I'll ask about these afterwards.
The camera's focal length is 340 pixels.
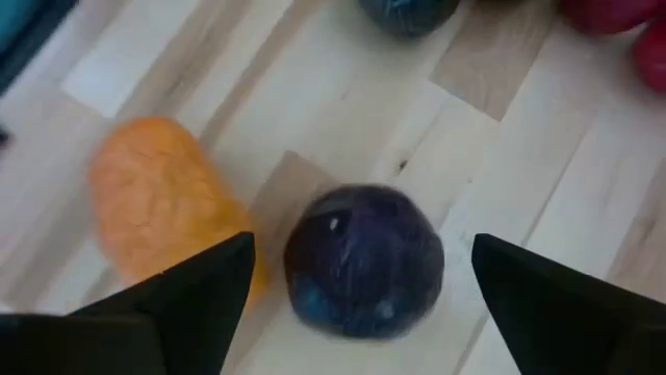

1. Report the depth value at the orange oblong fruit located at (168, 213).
12.0 cm from the camera.
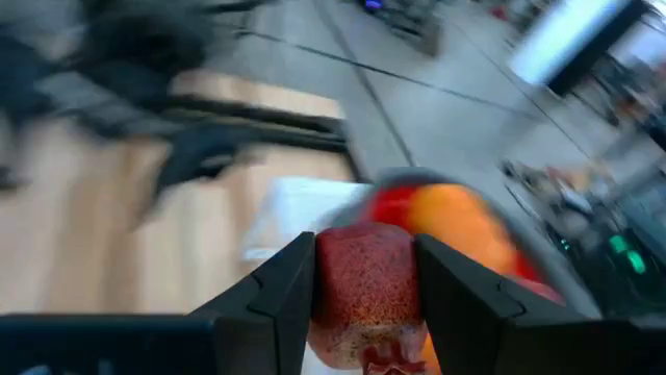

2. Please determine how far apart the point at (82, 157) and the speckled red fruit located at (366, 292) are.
I get 44.5 cm.
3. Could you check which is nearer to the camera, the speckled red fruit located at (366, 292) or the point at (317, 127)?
The speckled red fruit located at (366, 292), it seems.
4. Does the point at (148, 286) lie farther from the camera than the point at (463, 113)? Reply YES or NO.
NO
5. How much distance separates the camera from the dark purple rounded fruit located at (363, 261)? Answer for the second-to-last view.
Roughly 11.6 cm from the viewpoint.
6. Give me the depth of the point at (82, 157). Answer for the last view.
Approximately 40.2 cm.
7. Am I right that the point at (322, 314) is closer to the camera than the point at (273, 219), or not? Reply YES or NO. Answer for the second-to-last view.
YES
